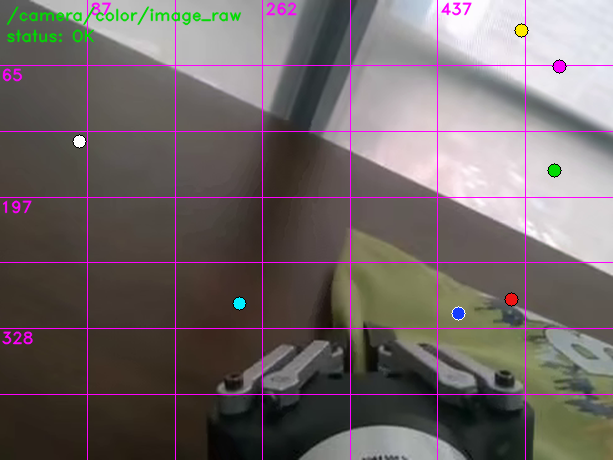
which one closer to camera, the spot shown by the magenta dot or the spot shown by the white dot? The spot shown by the white dot.
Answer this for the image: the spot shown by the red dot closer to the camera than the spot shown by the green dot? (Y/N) Y.
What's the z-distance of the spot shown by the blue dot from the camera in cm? 30.2 centimetres.
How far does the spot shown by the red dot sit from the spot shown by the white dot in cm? 38.0 centimetres.
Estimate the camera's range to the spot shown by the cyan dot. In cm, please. 26.2 centimetres.
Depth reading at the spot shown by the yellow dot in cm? 58.7 centimetres.
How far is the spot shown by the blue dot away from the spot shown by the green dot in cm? 47.7 centimetres.
